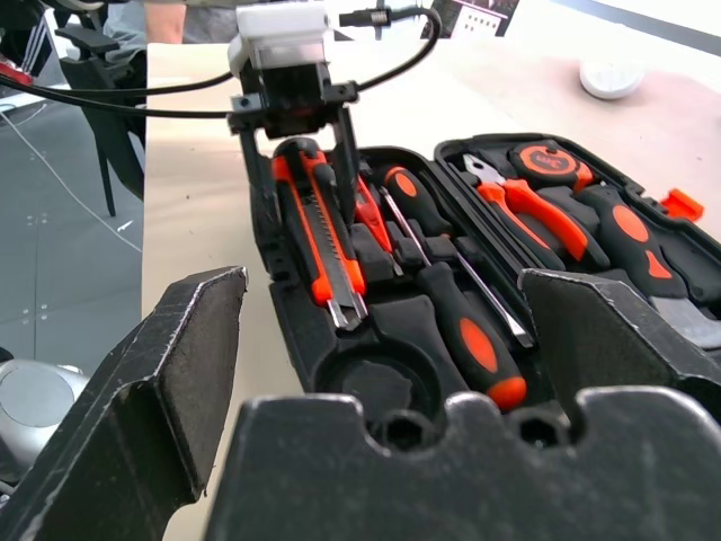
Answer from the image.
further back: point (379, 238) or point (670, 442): point (379, 238)
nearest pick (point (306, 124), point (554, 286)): point (554, 286)
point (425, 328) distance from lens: 23.1 centimeters
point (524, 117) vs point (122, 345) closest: point (122, 345)
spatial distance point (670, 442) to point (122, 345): 7.0 centimeters
